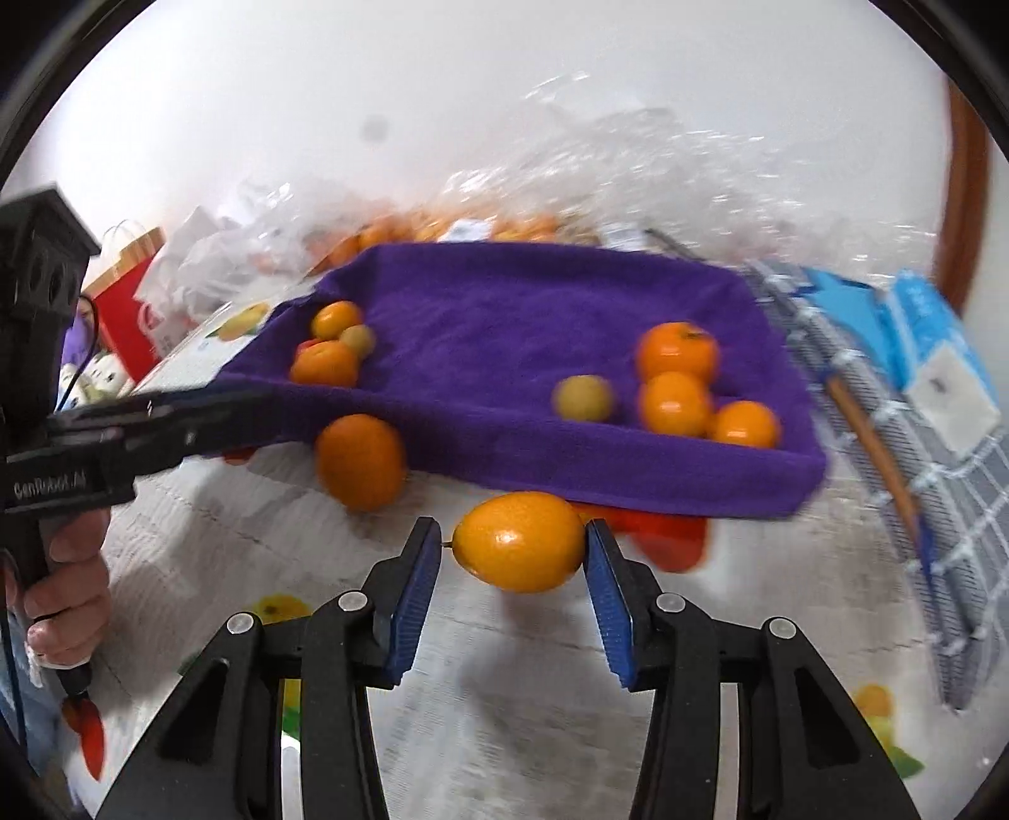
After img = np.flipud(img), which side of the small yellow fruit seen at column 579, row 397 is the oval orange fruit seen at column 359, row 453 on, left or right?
left
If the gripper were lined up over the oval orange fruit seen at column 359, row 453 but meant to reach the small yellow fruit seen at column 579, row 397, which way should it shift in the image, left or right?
right
